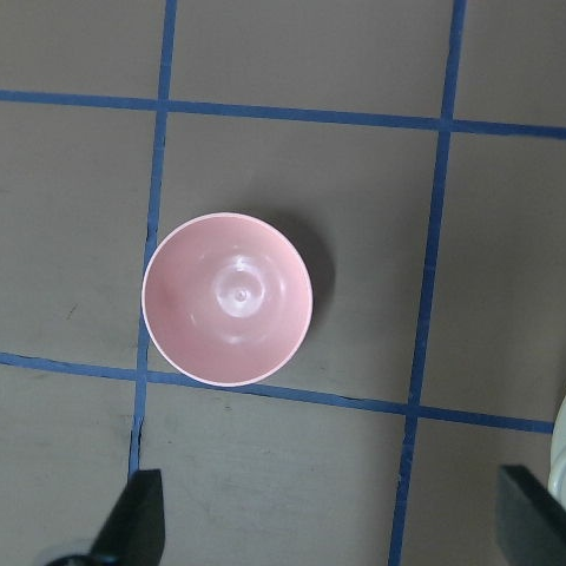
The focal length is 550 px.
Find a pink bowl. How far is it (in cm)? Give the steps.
Location: (225, 297)
Edge pixels: (188, 222), (266, 377)
Span in the image = √((266 − 188)² + (377 − 222)²) = 174 px
Real span ≈ 13.4 cm
Distance from the camera = focal length × real span / span in the image = 550 × 13.4 / 174 = 42.4 cm
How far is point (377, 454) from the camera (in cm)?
46.6
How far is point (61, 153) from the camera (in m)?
0.486
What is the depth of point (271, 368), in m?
0.419
